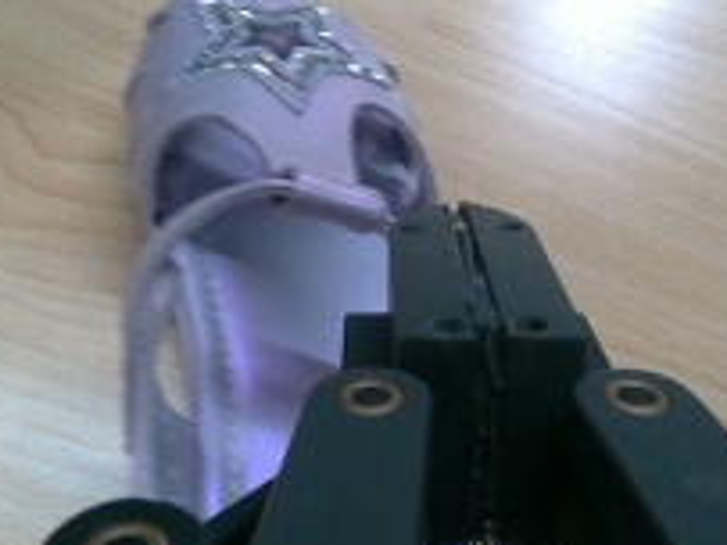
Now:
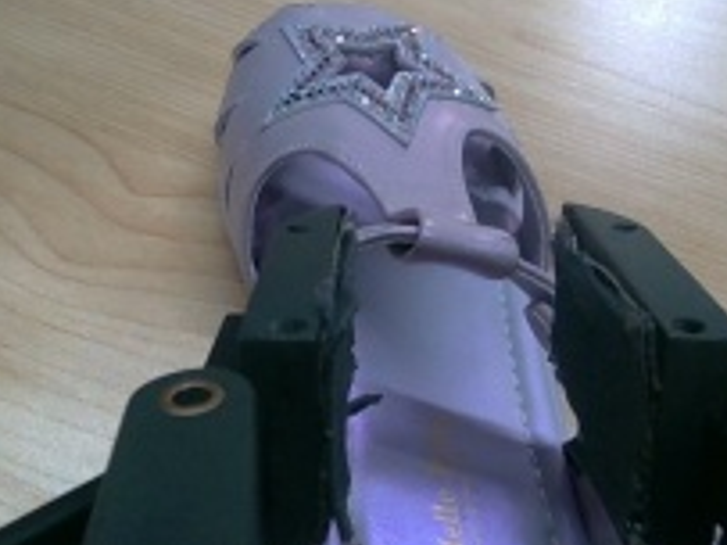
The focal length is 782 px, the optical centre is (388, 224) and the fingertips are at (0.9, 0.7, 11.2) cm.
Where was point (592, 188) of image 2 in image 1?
[488, 169]
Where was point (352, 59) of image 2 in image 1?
[258, 33]
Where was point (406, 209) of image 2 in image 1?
[287, 166]
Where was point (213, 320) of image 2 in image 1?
[117, 280]
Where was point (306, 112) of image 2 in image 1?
[208, 80]
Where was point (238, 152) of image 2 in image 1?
[143, 117]
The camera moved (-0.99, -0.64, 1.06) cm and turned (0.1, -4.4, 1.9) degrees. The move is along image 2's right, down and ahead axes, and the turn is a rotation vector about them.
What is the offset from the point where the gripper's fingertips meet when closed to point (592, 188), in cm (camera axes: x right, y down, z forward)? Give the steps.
Same point in image 1: (488, 169)
Lens distortion: small
Corrected for the turn = (488, 169) rotated by (-0.1, 4.4, -1.9) degrees = (548, 165)
Parallax in x = 548 - 592 = -44 px
Pixels from centre = 548 - 388 = 160 px
Depth = (focal length * move right - pixels from centre * move ahead) / parallax = (782 * (-0.99) - 160 * 1.06) / (-44) = (-774.18 - 169.6) / (-44) = -943.78 / (-44) = 21.4 cm
Right of the camera = (x - centre x) * depth / focal length = (592 - 388) * 21.4 / 782 = 5.6 cm
Down from the camera = (y - centre y) * depth / focal length = (188 - 224) * 21.4 / 782 = -1.0 cm
From the fingertips = (right, down, depth) - fingertips = (5.6, -1.0, 21.4) - (0.9, 0.7, 11.2) = (4.7, -1.7, 10.2) cm
Between the fingers? no
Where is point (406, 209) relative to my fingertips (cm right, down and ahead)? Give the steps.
Same point in image 1: (287, 166)
Lens distortion: small
Corrected for the turn = (287, 166) rotated by (-0.1, 4.4, -1.9) degrees = (346, 170)
Parallax in x = 346 - 406 = -60 px
Pixels from centre = 346 - 388 = -42 px
Depth = (focal length * move right - pixels from centre * move ahead) / parallax = (782 * (-0.99) - (-42) * 1.06) / (-60) = (-774.18 - (-44.52)) / (-60) = -729.66 / (-60) = 12.2 cm
Right of the camera = (x - centre x) * depth / focal length = (406 - 388) * 12.2 / 782 = 0.3 cm
Down from the camera = (y - centre y) * depth / focal length = (209 - 224) * 12.2 / 782 = -0.2 cm
From the fingertips = (right, down, depth) - fingertips = (0.3, -0.2, 12.2) - (0.9, 0.7, 11.2) = (-0.6, -0.9, 1.0) cm
Between the fingers? maybe
